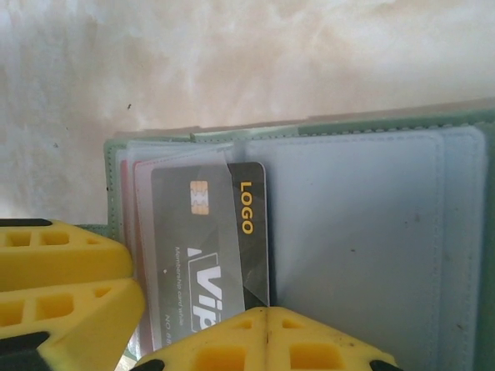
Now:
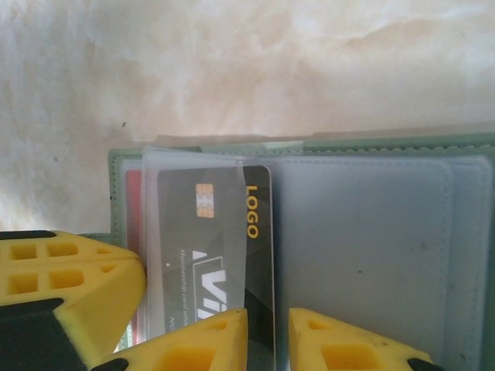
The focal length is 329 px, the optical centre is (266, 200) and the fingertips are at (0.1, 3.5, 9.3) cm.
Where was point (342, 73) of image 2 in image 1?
[368, 42]
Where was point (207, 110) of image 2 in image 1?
[220, 87]
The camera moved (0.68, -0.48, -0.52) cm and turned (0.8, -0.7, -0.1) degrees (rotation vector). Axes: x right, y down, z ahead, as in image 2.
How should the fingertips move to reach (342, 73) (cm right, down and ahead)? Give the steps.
Same point in image 1: (368, 42)
Lens distortion: small
Corrected for the turn = (368, 42) rotated by (-0.8, 0.7, 0.1) degrees = (372, 47)
Disparity in x = 372 - 342 = 30 px
Pixels from centre = 372 - 266 = 106 px
Depth = (focal length × move right - pixels from centre × move ahead) / disparity = (329 × 0.68 - 106 × (-0.52)) / 30 = (223.72 - (-55.12)) / 30 = 278.84 / 30 = 9.3 cm
Right of the camera = (x - centre x) × depth / focal length = (342 - 266) × 9.3 / 329 = 2.1 cm
Down from the camera = (y - centre y) × depth / focal length = (73 - 200) × 9.3 / 329 = -3.6 cm
Offset = (right, down, depth) - fingertips = (2.1, -3.6, 9.3) - (0.1, 3.5, 9.3) = (2.0, -7.1, 0.0) cm
Between the fingers? no
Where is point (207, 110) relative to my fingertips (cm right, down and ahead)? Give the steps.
Same point in image 1: (220, 87)
Lens distortion: small
Corrected for the turn = (220, 87) rotated by (-0.8, 0.7, 0.1) degrees = (224, 92)
Disparity in y = 92 - 110 = -18 px
Pixels from centre = 92 - 200 = -108 px
Depth = (focal length × move down - pixels from centre × move ahead) / disparity = (329 × (-0.48) - (-108) × (-0.52)) / (-18) = (-157.92 - 56.16) / (-18) = -214.08 / (-18) = 11.9 cm
Right of the camera = (x - centre x) × depth / focal length = (207 - 266) × 11.9 / 329 = -2.1 cm
Down from the camera = (y - centre y) × depth / focal length = (110 - 200) × 11.9 / 329 = -3.3 cm
Offset = (right, down, depth) - fingertips = (-2.1, -3.3, 11.9) - (0.1, 3.5, 9.3) = (-2.2, -6.8, 2.6) cm
Between the fingers? no
